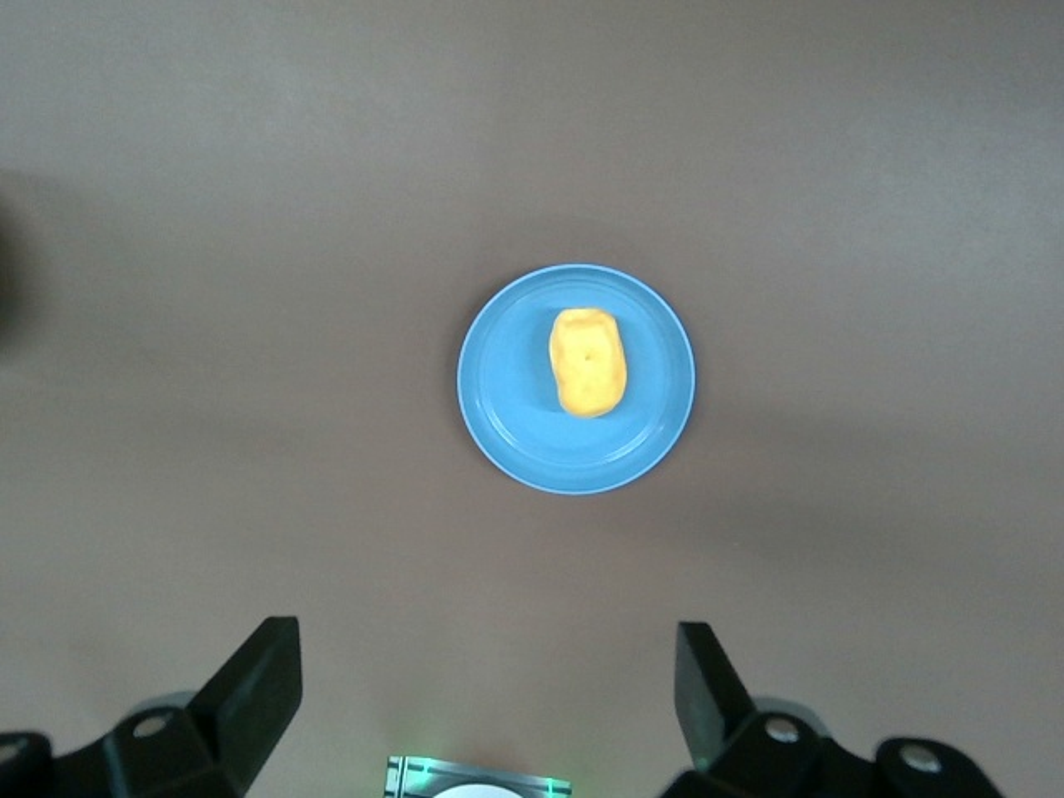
Input: Measured lengthwise in real life, which is shorter, the blue plate located at (x=552, y=449) or the potato?
Output: the potato
Input: Camera directions only: what left/right, up/down and forward/back move takes the potato located at (x=589, y=364) to the blue plate located at (x=552, y=449)?
Output: left 0.027m, down 0.071m, forward 0.069m
